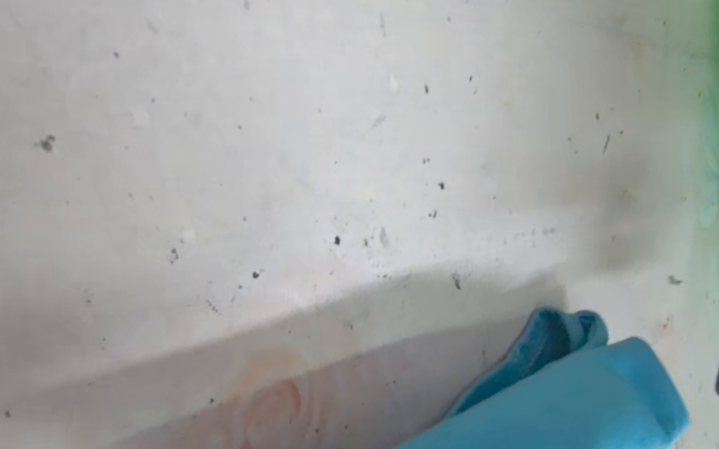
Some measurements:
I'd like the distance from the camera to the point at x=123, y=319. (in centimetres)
11.8 cm

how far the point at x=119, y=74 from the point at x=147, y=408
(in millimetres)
65 mm

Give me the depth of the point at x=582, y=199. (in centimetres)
27.9 cm

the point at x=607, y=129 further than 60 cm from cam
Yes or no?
No

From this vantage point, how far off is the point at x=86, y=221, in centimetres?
11.3 cm

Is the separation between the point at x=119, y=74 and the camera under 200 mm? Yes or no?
Yes

